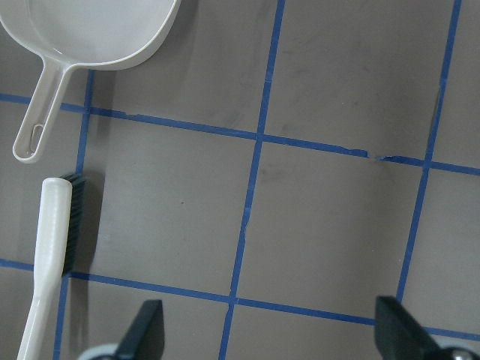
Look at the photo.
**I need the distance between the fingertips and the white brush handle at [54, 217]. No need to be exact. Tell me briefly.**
Close to 15 inches.

